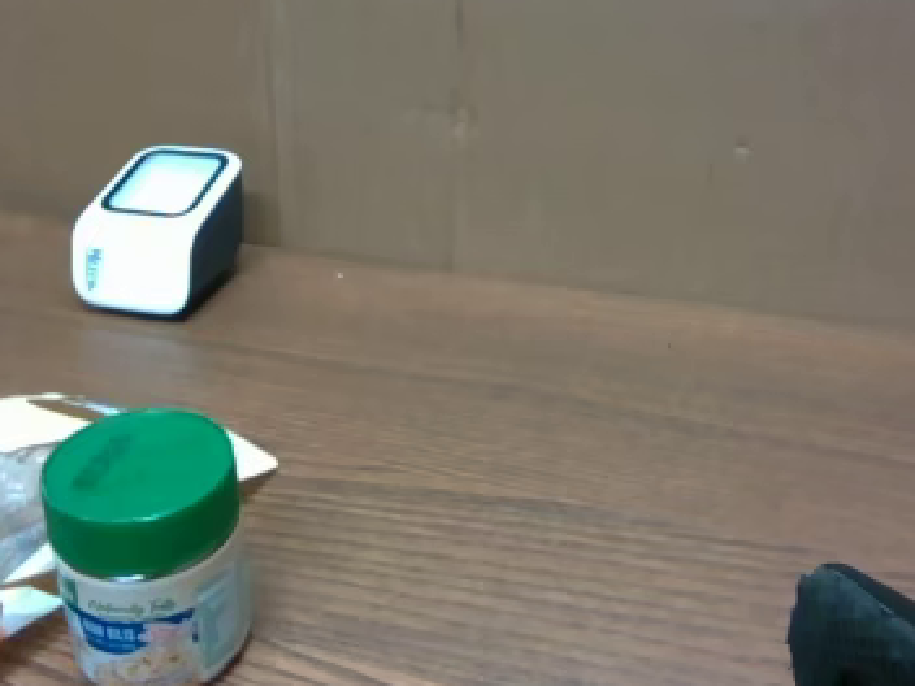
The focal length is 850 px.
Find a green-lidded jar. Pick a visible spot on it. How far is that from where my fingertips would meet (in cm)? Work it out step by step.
Where the fingertips would meet: at (391, 605), depth ≈ 9.5 cm
Green-lidded jar: at (136, 476), depth ≈ 28.5 cm
Forward = object depth − fingertip depth = 28.5 − 9.5 = 19.0 cm
Right of the fingertips ≈ -8.7 cm
Down from the fingertips ≈ 2.6 cm
Total distance = √(forward² + right² + down²) = √(19.0² + (-8.7)² + 2.6²) = 21.1 cm
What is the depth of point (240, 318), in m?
0.583
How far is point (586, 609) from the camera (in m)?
0.343
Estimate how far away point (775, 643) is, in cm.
32.7
